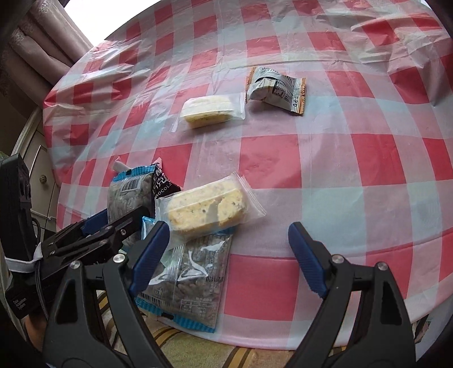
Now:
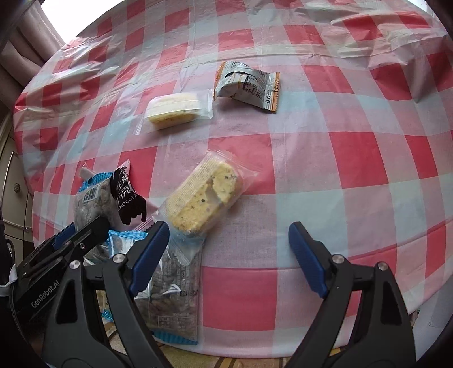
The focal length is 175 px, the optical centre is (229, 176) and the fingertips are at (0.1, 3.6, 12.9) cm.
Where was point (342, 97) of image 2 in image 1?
[363, 101]
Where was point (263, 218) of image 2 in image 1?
[289, 210]
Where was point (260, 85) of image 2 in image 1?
[287, 90]
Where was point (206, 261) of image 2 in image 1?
[234, 249]
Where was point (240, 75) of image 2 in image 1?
[269, 80]
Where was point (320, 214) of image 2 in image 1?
[341, 208]
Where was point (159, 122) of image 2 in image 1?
[195, 121]
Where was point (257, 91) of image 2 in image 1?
[285, 95]
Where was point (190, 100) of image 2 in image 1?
[224, 102]
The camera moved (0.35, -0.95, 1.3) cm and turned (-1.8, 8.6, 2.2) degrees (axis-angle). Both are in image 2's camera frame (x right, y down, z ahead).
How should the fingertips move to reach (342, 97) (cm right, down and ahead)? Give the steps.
In image 1: (363, 101)
Lens distortion: too large to triangulate
Depth ≈ 15.0 cm
Right of the camera ≈ 12.6 cm
Down from the camera ≈ -8.8 cm
Offset = (right, down, depth) - fingertips = (12.6, -8.8, 15.0) - (0.1, 3.6, 12.9) = (12.5, -12.4, 2.1) cm
Between the fingers? no
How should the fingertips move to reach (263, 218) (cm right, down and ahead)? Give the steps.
In image 1: (289, 210)
Lens distortion: small
With the camera's turn undone = (289, 210) rotated by (1.8, -8.6, -2.2) degrees = (262, 201)
Parallax in y = 201 - 218 = -17 px
Pixels from centre = 201 - 176 = 25 px
Depth = (focal length × move down - pixels from centre × move ahead) / parallax = (175 × (-0.95) - 25 × 1.3) / (-17) = (-166.25 - 32.5) / (-17) = -198.75 / (-17) = 11.7 cm
Right of the camera = (x - centre x) × depth / focal length = (263 - 229) × 11.7 / 175 = 2.3 cm
Down from the camera = (y - centre y) × depth / focal length = (218 - 176) × 11.7 / 175 = 2.8 cm
Offset = (right, down, depth) - fingertips = (2.3, 2.8, 11.7) - (0.1, 3.6, 12.9) = (2.2, -0.8, -1.2) cm
Between the fingers? maybe
